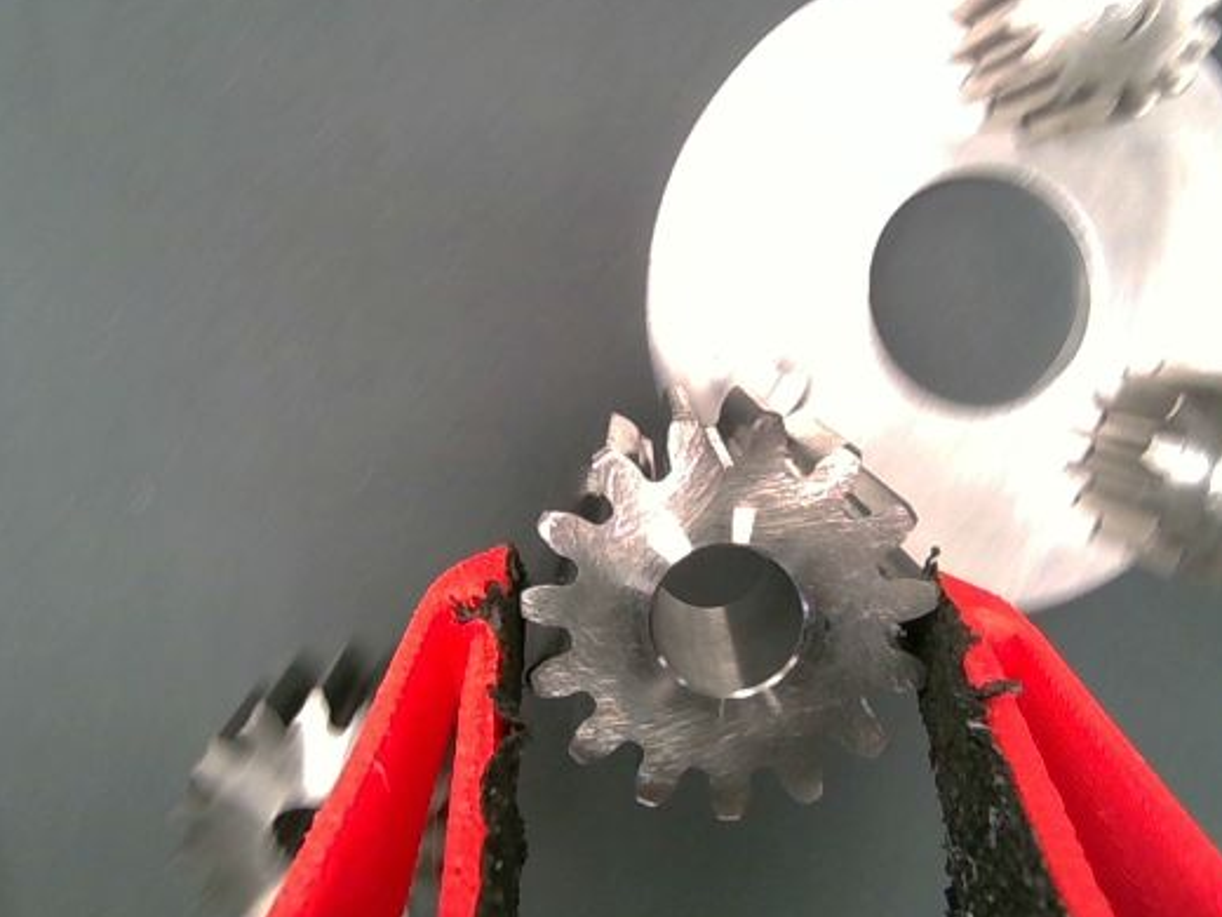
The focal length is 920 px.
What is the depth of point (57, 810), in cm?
19.1
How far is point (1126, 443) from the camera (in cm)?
18.4
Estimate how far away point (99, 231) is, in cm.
18.3
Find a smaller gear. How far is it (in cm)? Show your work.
Pixel: (727, 621)
Edges: (550, 513), (869, 695)
Size in pixels = sqrt((869 - 550)^2 + (695 - 513)^2) = 367 px
Physical size: about 3.6 cm
Distance = focal length * physical size / size in pixels = 920 * 3.6 / 367 = 9.0 cm
